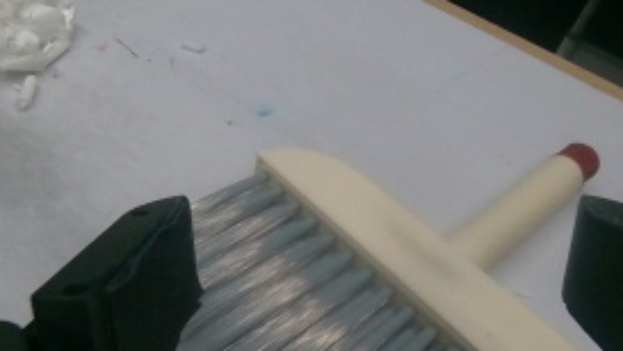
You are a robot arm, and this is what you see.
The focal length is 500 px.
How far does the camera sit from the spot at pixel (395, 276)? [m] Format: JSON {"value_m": 0.161}
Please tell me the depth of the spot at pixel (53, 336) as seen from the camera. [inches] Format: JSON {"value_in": 2.6}
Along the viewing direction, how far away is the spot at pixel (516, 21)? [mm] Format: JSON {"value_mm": 1659}
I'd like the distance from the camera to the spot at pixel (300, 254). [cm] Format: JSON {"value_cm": 16.9}
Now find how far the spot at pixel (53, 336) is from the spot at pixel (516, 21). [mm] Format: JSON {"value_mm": 1832}
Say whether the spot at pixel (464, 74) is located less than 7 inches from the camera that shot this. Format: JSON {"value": false}
